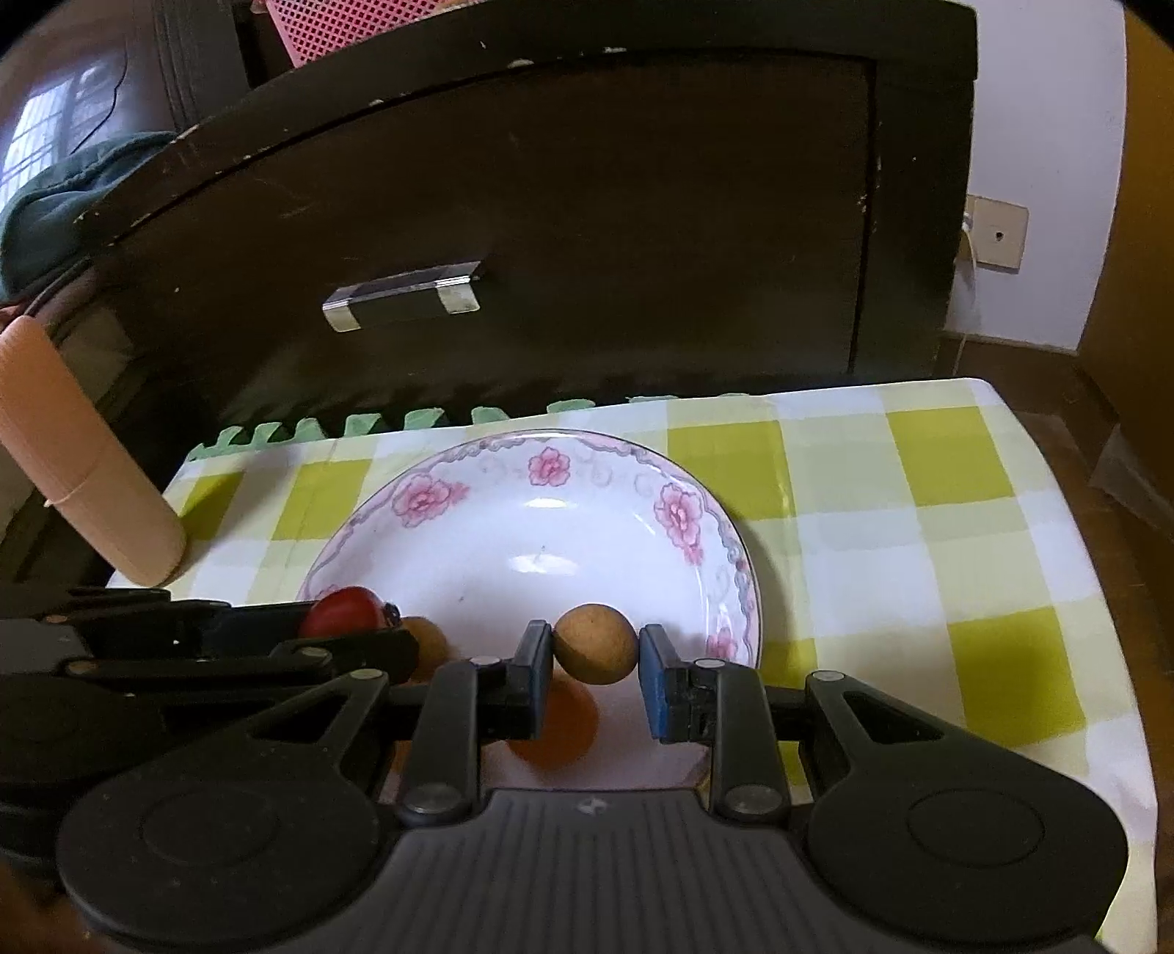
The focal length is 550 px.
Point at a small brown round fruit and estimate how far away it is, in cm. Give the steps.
Pixel: (593, 637)
Edges: (595, 604), (595, 684)
Apparent size = 684 − 604 = 80 px
Physical size ≈ 2.1 cm
Distance from the camera = focal length × physical size / apparent size = 550 × 2.1 / 80 = 14.4 cm
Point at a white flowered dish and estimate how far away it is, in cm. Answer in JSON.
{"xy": [503, 531], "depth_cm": 24.3}
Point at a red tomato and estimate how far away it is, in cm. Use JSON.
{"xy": [344, 610], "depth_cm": 16.6}
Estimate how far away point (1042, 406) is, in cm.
62.4
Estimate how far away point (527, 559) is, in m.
0.234
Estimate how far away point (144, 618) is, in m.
0.120
